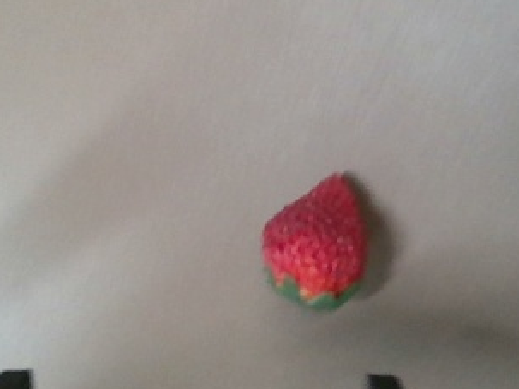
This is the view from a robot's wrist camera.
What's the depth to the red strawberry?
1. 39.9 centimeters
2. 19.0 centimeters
2. 19.0 centimeters
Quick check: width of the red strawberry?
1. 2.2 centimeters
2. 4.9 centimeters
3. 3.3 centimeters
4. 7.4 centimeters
3. 3.3 centimeters
